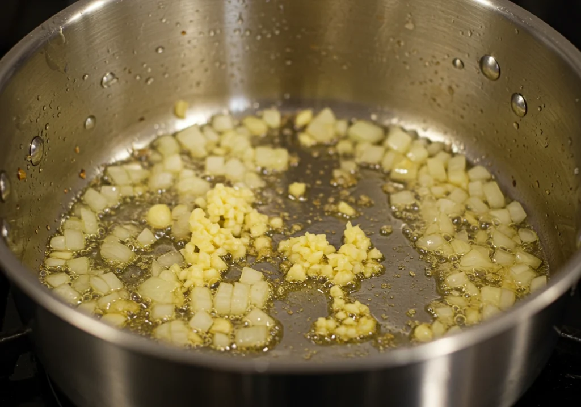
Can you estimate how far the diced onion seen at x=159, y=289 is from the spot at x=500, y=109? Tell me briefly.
Close to 17.4 cm.
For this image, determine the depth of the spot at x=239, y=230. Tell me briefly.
Roughly 47.7 cm from the viewpoint.
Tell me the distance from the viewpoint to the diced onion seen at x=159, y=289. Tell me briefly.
Approximately 44.8 cm.
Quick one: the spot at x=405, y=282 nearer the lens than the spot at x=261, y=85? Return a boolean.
True
